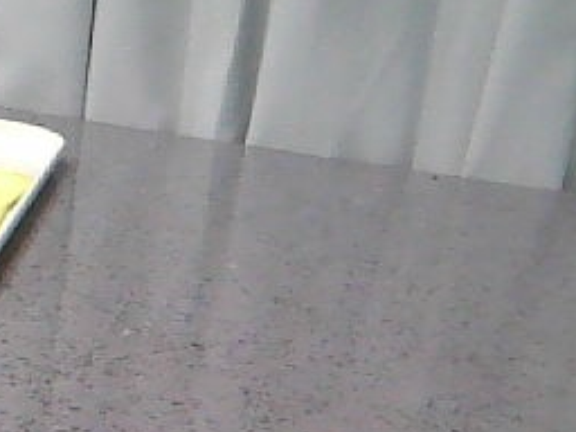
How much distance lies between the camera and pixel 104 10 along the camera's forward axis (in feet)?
2.410

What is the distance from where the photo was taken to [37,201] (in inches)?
21.81

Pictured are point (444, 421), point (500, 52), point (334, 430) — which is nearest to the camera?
point (334, 430)

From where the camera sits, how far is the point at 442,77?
0.754 metres

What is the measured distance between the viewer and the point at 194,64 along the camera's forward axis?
0.760 meters

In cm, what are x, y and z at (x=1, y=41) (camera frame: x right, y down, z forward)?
(-19.3, -11.8, 74.3)

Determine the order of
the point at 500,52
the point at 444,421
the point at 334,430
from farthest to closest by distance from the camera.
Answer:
the point at 500,52 > the point at 444,421 > the point at 334,430

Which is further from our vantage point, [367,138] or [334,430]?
[367,138]

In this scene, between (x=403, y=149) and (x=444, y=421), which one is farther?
(x=403, y=149)

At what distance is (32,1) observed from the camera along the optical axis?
73.3cm

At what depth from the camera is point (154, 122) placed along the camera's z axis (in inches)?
30.23

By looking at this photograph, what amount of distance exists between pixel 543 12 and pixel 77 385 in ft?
1.516

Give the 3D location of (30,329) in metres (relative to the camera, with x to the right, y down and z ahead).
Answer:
(-0.095, 0.042, 0.402)

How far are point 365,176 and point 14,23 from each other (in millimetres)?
254

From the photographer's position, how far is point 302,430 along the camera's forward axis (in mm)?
366

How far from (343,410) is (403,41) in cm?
40.5

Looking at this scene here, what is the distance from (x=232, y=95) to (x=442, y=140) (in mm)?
143

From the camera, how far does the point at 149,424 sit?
1.149ft

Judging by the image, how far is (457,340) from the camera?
18.60 inches

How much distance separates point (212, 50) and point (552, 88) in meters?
0.218

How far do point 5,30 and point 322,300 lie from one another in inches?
14.17

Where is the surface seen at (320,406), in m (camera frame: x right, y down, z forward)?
(0.012, 0.066, 0.387)

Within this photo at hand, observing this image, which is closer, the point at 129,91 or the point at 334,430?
the point at 334,430
